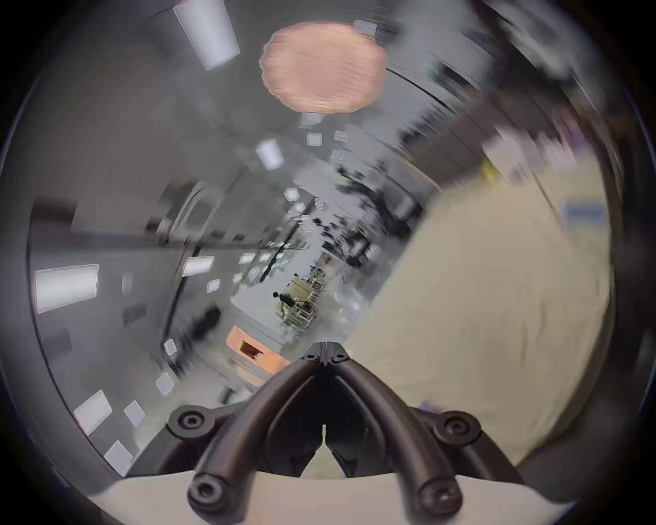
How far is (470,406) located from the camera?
245 mm
